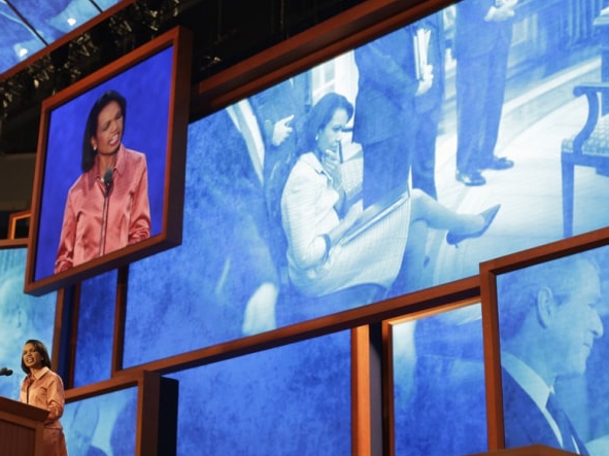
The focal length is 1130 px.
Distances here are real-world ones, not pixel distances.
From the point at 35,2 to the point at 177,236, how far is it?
2.48m

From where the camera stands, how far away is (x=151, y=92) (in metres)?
8.70

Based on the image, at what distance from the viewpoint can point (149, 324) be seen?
8.62 meters

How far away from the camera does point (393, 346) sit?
8.13 metres

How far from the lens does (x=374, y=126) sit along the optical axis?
24.5 ft

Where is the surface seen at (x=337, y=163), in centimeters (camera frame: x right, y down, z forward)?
(22, -44, 763)

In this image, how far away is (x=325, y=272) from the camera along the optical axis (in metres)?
7.44

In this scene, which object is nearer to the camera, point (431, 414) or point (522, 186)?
point (522, 186)

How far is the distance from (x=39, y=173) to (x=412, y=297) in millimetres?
4008

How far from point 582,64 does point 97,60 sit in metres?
6.89

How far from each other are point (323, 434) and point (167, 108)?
8.79 ft

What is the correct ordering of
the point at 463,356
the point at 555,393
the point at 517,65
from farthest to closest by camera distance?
1. the point at 463,356
2. the point at 517,65
3. the point at 555,393

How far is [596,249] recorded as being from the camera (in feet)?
19.2

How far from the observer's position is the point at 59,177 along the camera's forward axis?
924 centimetres

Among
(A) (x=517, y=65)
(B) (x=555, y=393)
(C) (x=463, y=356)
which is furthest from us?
(C) (x=463, y=356)

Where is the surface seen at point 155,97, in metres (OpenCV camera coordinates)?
(-1.15, -1.01, 8.64)

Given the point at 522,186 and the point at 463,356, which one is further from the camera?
the point at 463,356

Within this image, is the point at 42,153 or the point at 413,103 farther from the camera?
the point at 42,153

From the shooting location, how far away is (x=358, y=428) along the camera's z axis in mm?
7672

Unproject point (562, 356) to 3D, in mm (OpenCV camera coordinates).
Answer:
(1313, 657, 5761)

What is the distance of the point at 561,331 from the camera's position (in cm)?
582

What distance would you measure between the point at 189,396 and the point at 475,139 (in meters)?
3.09

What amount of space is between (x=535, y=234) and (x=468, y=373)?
6.21 ft
